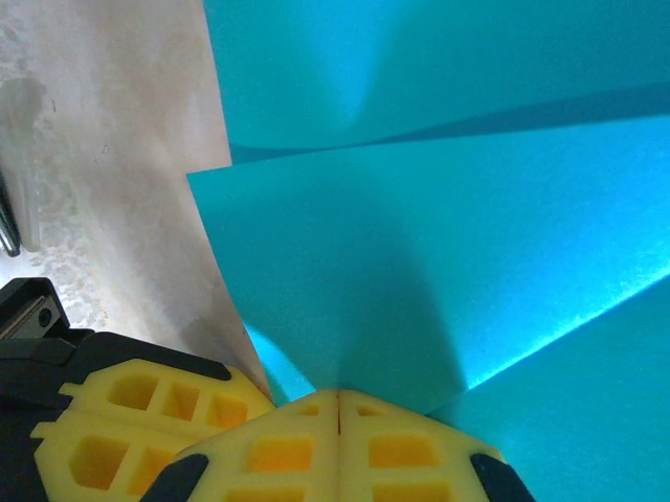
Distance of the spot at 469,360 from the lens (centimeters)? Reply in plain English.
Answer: Relative to the camera, the spot at 469,360 sits at a depth of 6.6 centimeters.
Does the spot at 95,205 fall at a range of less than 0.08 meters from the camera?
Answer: no
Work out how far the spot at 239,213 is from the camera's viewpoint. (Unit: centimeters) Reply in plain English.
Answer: The spot at 239,213 appears at a camera distance of 10.3 centimeters.
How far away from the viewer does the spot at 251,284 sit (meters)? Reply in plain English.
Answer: The spot at 251,284 appears at a camera distance of 0.107 meters.
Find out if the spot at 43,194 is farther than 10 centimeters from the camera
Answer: yes
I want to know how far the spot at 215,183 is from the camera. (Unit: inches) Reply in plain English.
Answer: The z-distance from the camera to the spot at 215,183 is 4.2 inches.
